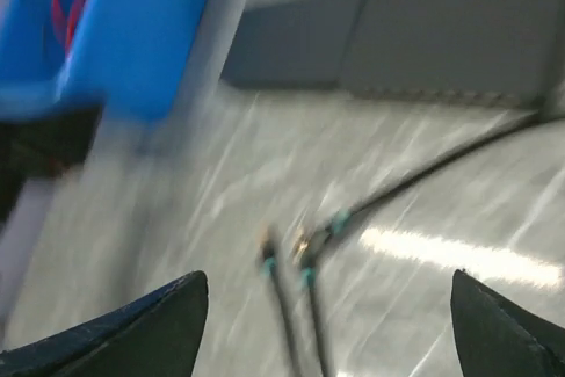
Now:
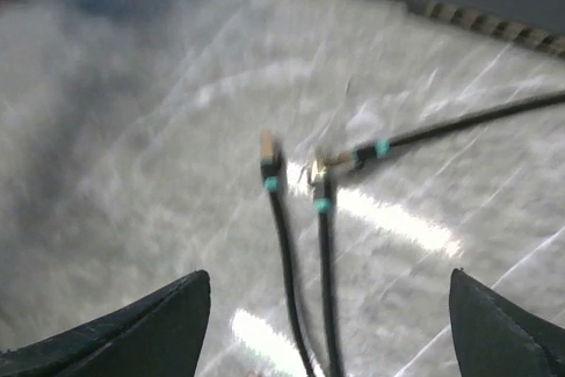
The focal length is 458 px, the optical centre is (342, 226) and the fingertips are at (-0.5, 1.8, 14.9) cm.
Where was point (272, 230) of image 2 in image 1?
[275, 303]
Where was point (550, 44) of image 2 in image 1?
[462, 98]
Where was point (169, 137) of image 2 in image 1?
[199, 241]
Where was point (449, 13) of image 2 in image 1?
[379, 93]
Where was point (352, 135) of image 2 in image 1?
[326, 209]
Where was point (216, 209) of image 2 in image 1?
[237, 291]
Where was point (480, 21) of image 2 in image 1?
[405, 93]
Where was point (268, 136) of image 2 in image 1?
[264, 224]
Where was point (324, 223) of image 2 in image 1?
[311, 289]
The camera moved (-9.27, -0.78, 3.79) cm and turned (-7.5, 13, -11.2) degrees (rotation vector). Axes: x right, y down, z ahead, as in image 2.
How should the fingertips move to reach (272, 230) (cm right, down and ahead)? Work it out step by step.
Match in image 1: (275, 303)
Lens distortion: small
With the camera's turn undone = (275, 303) rotated by (7.5, -13, 11.2) degrees = (156, 220)
Parallax in x = 156 − 272 = -116 px
Pixels from centre = 156 − 342 = -186 px
Depth = (focal length × move right − pixels from centre × move ahead) ÷ parallax = (458 × (-9.27) − (-186) × 3.79) ÷ (-116) = (-4245.66 − (-704.94)) ÷ (-116) = -3540.72 ÷ (-116) = 30.5 cm
Right of the camera = (x − centre x) × depth ÷ focal length = (272 − 342) × 30.5 ÷ 458 = -4.7 cm
Down from the camera = (y − centre y) × depth ÷ focal length = (230 − 226) × 30.5 ÷ 458 = 0.3 cm
Offset = (right, down, depth) − fingertips = (-4.7, 0.3, 30.5) − (-0.5, 1.8, 14.9) = (-4.2, -1.5, 15.6) cm
Between the fingers? no
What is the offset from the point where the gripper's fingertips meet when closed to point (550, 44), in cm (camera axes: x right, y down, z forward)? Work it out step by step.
Match in image 1: (462, 98)
Lens distortion: small
With the camera's turn undone = (462, 98) rotated by (7.5, -13, 11.2) degrees = (387, 53)
Parallax in x = 387 − 550 = -163 px
Pixels from centre = 387 − 342 = 45 px
Depth = (focal length × move right − pixels from centre × move ahead) ÷ parallax = (458 × (-9.27) − 45 × 3.79) ÷ (-163) = (-4245.66 − 170.55) ÷ (-163) = -4416.21 ÷ (-163) = 27.1 cm
Right of the camera ≈ 12.4 cm
Down from the camera ≈ -10.9 cm
Offset = (right, down, depth) − fingertips = (12.4, -10.9, 27.1) − (-0.5, 1.8, 14.9) = (12.9, -12.7, 12.2) cm
Between the fingers? no
